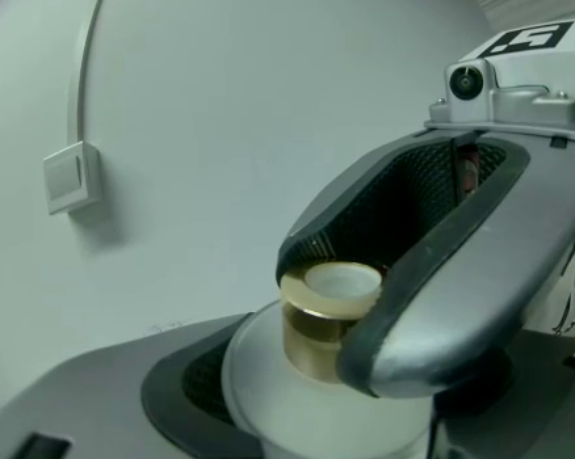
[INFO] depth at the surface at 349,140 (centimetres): 32
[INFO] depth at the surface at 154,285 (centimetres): 27
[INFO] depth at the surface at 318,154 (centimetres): 31
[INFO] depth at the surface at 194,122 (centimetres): 26
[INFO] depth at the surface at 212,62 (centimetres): 25
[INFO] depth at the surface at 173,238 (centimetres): 27
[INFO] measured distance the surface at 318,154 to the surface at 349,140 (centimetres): 7
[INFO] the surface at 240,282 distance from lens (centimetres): 30
